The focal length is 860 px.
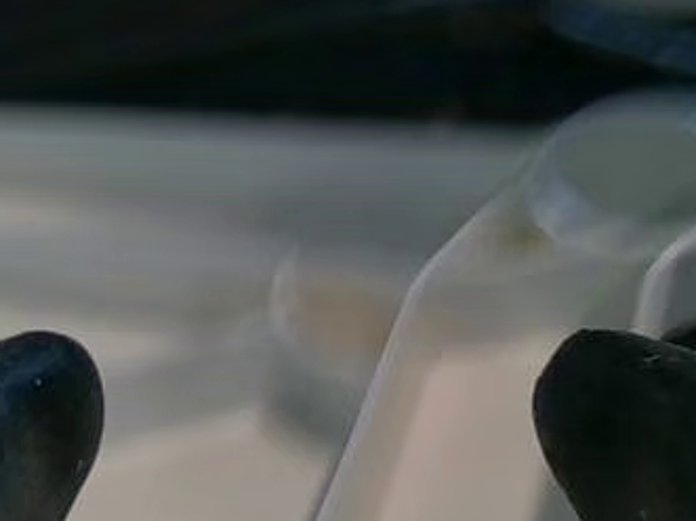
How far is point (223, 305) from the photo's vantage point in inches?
9.75

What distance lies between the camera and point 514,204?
0.800 ft

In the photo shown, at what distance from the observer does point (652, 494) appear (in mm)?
84

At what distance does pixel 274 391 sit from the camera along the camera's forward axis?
0.724 feet

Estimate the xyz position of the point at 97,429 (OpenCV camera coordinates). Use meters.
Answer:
(-0.030, 0.020, 0.100)

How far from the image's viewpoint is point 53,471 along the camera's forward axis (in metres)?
0.085

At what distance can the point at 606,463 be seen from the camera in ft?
0.305

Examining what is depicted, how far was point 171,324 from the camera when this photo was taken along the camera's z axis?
248 millimetres

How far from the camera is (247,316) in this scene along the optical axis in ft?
0.794

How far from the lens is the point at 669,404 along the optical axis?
0.082 meters
